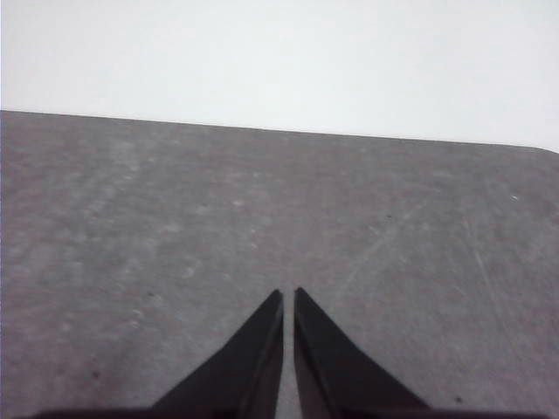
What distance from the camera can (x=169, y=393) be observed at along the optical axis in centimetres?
7.2

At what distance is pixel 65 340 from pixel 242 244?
180mm

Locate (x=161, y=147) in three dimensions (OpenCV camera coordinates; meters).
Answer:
(-0.198, -0.097, 0.625)

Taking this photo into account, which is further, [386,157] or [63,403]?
[386,157]

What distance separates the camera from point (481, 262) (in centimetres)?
42.7

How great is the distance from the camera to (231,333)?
0.312 metres

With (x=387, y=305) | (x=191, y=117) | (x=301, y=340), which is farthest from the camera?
(x=191, y=117)

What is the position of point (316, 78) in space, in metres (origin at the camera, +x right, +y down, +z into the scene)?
(0.052, -0.225, 0.684)

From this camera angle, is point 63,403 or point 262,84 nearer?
point 63,403

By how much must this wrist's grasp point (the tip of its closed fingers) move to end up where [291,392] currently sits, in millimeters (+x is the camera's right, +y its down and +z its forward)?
(2, 98, 150)

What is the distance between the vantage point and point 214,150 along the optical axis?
629 millimetres

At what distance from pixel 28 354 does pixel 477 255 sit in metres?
0.426

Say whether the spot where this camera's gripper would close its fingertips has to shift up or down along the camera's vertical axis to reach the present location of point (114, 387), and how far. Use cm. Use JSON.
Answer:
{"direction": "down", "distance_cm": 9.0}

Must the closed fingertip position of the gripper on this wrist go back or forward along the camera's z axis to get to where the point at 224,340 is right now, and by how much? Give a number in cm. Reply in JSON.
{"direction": "forward", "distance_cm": 18.3}

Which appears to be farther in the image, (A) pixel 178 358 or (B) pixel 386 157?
(B) pixel 386 157

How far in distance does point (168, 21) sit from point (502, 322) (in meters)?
0.620

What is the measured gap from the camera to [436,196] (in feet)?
1.815

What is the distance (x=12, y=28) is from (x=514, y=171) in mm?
852

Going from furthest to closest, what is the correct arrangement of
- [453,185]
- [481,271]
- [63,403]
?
[453,185] > [481,271] > [63,403]

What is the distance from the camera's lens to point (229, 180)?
21.40 inches

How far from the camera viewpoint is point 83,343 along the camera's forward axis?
292 mm

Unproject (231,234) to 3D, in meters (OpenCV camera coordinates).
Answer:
(-0.060, 0.029, 0.432)

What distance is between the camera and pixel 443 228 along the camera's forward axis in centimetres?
48.1

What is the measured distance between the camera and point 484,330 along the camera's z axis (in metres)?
0.340

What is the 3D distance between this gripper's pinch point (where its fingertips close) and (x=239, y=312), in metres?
0.221

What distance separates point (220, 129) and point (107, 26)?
0.779ft

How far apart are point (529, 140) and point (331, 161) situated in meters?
0.410
